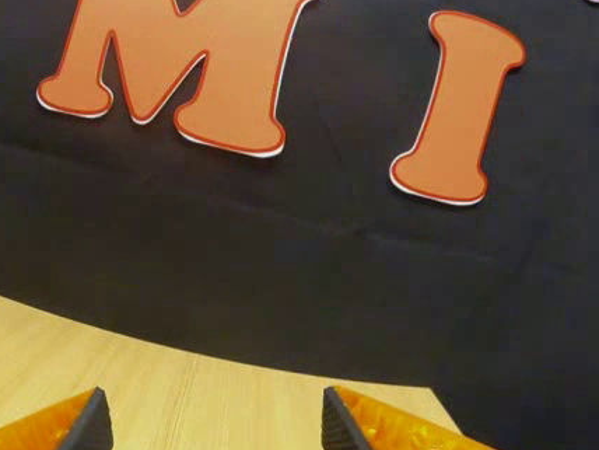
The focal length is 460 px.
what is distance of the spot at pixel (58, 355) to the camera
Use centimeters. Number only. 56
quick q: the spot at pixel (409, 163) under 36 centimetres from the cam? nope
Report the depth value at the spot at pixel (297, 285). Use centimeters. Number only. 65
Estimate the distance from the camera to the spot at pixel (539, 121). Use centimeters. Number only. 62
